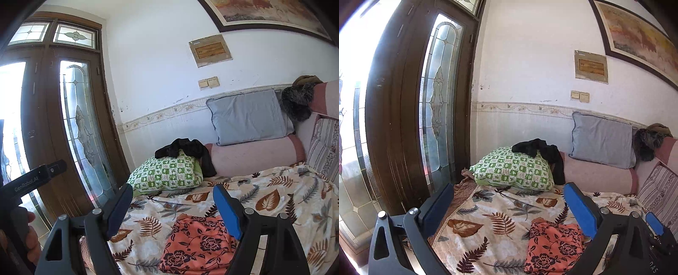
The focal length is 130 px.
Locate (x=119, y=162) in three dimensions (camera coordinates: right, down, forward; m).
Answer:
(-0.577, 0.147, 1.346)

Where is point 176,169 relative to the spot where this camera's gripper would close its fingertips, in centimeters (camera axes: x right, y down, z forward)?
(2.4, 8.7, 67.3)

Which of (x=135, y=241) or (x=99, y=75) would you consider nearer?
(x=135, y=241)

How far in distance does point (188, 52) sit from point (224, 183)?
3.725 feet

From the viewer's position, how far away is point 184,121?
1.135m

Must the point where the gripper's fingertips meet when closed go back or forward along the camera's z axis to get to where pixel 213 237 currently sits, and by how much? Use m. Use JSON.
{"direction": "forward", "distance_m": 0.237}

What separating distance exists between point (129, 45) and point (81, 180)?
1528 mm

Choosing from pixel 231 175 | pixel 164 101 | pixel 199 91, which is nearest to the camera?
pixel 231 175

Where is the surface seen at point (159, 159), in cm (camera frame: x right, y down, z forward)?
(-9.1, 7.4, 92.2)

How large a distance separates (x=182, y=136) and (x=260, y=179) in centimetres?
76.2

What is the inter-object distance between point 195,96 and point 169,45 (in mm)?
597

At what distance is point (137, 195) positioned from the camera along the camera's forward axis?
847 millimetres

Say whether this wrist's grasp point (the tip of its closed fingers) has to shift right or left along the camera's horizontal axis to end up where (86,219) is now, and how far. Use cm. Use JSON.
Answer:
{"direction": "left", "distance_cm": 5.5}

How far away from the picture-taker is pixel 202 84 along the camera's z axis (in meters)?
0.991

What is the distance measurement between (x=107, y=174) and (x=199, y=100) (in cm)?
111.7

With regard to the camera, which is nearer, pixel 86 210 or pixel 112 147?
pixel 86 210

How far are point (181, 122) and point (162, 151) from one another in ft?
1.258

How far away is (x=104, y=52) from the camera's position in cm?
118.0

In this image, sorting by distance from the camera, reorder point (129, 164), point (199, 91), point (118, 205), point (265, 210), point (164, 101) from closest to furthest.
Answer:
point (118, 205) → point (265, 210) → point (199, 91) → point (164, 101) → point (129, 164)

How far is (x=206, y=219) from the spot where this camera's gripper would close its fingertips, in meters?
0.476

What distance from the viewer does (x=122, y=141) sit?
4.609 ft

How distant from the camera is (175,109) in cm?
114.1

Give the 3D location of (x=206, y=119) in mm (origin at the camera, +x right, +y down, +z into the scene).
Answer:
(289, -256, 1058)

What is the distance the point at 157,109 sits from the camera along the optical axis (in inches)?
47.67

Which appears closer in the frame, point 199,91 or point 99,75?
point 199,91

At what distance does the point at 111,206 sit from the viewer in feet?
0.259

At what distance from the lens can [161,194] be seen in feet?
2.688
